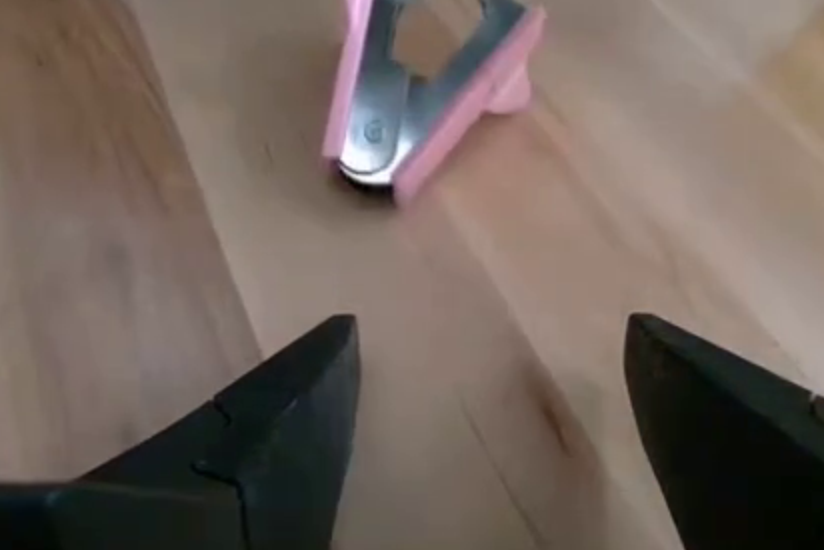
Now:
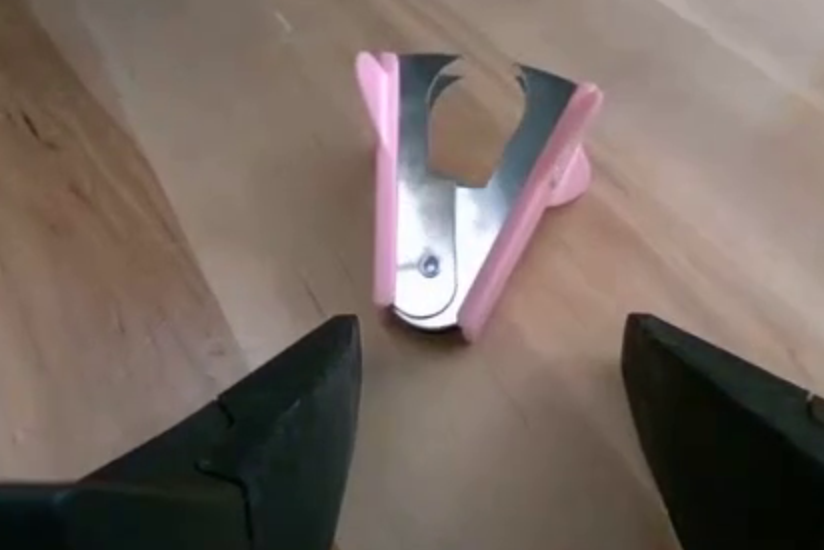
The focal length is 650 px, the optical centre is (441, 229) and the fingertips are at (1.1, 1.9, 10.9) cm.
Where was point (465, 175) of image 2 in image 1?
[419, 68]
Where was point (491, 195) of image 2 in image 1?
[438, 87]
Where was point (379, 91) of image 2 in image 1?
out of view
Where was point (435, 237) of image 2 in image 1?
[383, 112]
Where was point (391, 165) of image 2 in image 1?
[357, 40]
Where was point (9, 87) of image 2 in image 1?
out of view
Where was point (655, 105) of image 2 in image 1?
[598, 54]
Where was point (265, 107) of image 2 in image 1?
out of view
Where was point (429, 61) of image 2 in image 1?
out of view
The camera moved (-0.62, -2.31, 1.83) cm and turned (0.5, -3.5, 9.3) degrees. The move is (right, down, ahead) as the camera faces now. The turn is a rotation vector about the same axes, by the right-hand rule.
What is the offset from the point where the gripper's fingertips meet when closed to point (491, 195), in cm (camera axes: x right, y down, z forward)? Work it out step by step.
Same point in image 1: (438, 87)
Lens distortion: small
Without the rotation = (438, 87) rotated by (-0.5, 3.5, -9.3) degrees = (455, 92)
Parallax in y = 92 - 195 = -103 px
Pixels from centre = 92 - 229 = -137 px
Depth = (focal length × move down - pixels from centre × move ahead) / parallax = (650 × (-2.31) - (-137) × 1.83) / (-103) = (-1501.5 - (-250.71)) / (-103) = -1250.79 / (-103) = 12.1 cm
Right of the camera = (x - centre x) × depth / focal length = (491 - 441) × 12.1 / 650 = 0.9 cm
Down from the camera = (y - centre y) × depth / focal length = (195 - 229) × 12.1 / 650 = -0.6 cm
Offset = (right, down, depth) - fingertips = (0.9, -0.6, 12.1) - (1.1, 1.9, 10.9) = (-0.2, -2.5, 1.2) cm
Between the fingers? no
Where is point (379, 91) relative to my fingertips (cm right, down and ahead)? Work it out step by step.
Same point in image 1: out of view, so can't triangulate
Depth by eye ≈ 12.6 cm
Right of the camera = (x - centre x) × depth / focal length = (379 - 441) × 12.6 / 650 = -1.2 cm
Down from the camera = (y - centre y) × depth / focal length = (91 - 229) × 12.6 / 650 = -2.7 cm
Offset = (right, down, depth) - fingertips = (-1.2, -2.7, 12.6) - (1.1, 1.9, 10.9) = (-2.3, -4.6, 1.7) cm
Between the fingers? no
